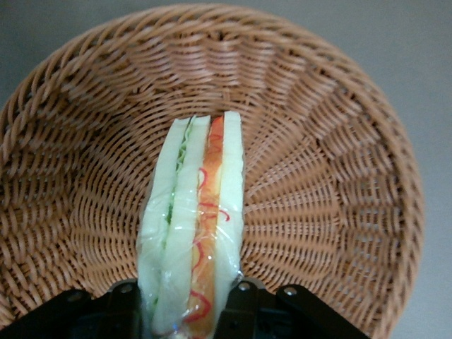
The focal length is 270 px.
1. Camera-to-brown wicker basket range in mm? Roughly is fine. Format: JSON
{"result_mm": 218}
